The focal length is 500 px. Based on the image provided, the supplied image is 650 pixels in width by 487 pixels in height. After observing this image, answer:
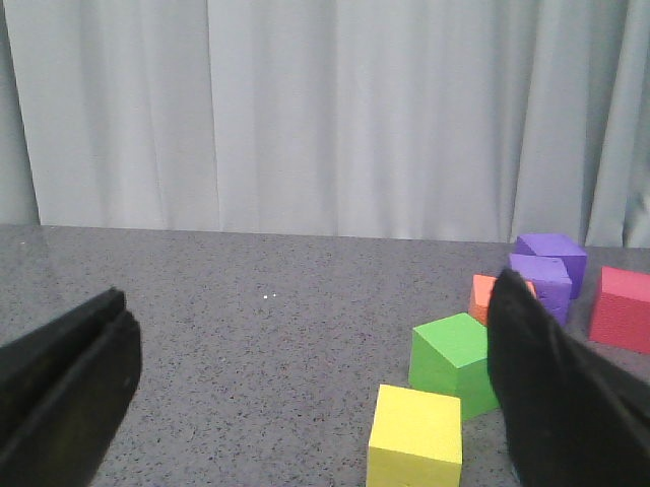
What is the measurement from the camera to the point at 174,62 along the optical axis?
2.280ft

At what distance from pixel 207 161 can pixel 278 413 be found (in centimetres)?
42.4

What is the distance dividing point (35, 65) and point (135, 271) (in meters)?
0.328

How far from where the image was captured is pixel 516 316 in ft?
0.300

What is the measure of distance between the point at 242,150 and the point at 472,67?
0.340 meters

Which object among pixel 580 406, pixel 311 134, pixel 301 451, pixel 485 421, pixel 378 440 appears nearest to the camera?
pixel 580 406

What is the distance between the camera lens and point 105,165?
0.765 meters

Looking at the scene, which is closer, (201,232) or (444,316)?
(444,316)

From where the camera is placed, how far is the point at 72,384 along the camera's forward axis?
7.4cm

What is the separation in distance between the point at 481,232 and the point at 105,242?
22.43 inches

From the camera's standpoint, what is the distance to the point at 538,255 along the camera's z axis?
589mm

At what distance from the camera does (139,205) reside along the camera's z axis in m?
0.786

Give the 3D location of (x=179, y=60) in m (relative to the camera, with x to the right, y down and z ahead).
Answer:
(-0.203, -0.223, 0.693)

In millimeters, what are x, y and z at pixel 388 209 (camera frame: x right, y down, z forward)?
(96, -18, 758)

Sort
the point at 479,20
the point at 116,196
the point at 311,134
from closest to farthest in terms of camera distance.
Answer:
the point at 479,20 < the point at 311,134 < the point at 116,196

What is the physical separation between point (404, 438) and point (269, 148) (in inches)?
19.23

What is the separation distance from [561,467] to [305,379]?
16.43 inches

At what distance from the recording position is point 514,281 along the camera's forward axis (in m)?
0.096

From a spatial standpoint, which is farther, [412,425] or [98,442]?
[412,425]

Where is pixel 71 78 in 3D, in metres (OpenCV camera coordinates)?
(-0.362, -0.203, 0.716)

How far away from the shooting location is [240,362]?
0.499 m

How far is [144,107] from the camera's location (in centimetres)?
72.4

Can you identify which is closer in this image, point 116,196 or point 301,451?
point 301,451
